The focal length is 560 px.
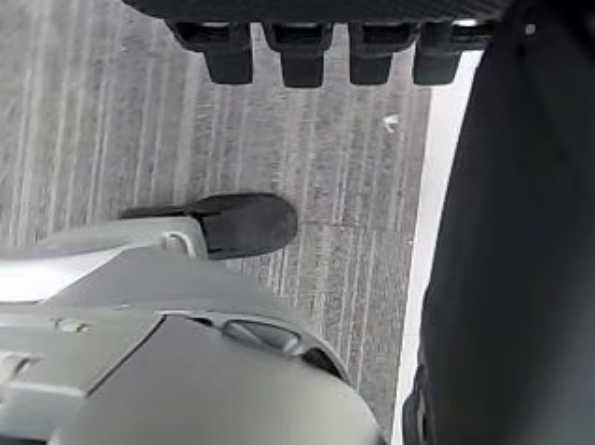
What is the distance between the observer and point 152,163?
60.1 centimetres

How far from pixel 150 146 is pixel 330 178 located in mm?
197

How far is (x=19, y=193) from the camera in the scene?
59.0 cm

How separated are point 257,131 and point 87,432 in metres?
0.55

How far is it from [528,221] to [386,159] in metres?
0.58

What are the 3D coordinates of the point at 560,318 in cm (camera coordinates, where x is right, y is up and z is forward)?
(2.3, -0.8, 4.9)

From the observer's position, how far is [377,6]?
0.07 meters

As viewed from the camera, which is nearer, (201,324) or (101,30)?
(201,324)

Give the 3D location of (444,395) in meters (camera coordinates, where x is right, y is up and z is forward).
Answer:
(0.018, -0.021, 0.071)

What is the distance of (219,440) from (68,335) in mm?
31

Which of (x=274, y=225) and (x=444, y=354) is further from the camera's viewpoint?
(x=274, y=225)

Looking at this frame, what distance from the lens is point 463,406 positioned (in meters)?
0.07

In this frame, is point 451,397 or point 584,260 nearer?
point 584,260

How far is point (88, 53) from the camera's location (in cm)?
57.7

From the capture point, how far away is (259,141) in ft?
1.99

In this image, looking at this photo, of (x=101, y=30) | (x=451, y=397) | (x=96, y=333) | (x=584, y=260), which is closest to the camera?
(x=584, y=260)

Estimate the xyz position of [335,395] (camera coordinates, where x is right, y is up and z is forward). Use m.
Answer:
(0.006, -0.028, 0.094)

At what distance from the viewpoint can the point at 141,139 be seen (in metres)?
0.60

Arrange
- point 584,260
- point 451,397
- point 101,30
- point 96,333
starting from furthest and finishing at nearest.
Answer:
1. point 101,30
2. point 96,333
3. point 451,397
4. point 584,260

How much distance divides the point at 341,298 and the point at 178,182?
0.22m

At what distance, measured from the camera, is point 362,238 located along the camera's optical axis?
0.64 metres

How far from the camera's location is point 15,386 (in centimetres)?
8.0

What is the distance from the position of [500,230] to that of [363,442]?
0.150ft
